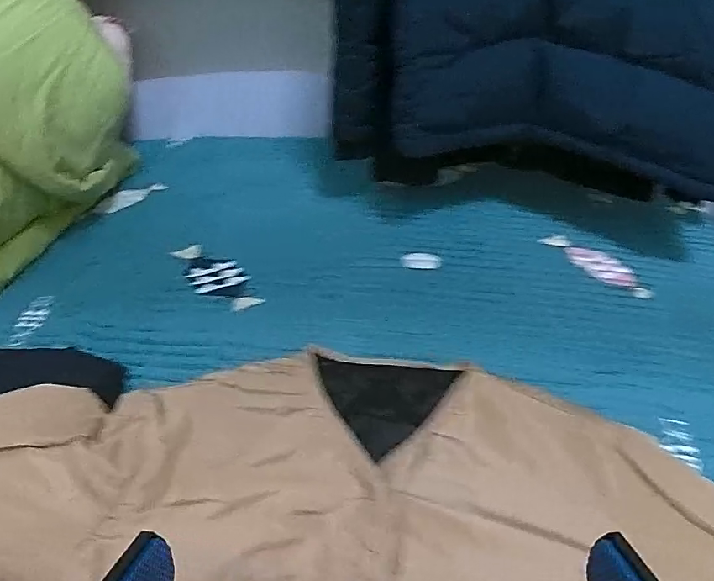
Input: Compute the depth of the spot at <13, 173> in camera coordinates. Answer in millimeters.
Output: Roughly 588 mm.
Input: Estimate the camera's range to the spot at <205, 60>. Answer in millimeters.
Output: 933 mm.
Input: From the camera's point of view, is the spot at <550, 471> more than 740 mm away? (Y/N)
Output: N.
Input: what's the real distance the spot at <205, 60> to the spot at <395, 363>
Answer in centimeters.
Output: About 75.3 cm apart.
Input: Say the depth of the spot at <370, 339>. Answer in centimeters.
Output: Close to 56.2 cm.
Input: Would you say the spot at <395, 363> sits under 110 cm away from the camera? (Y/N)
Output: Y.
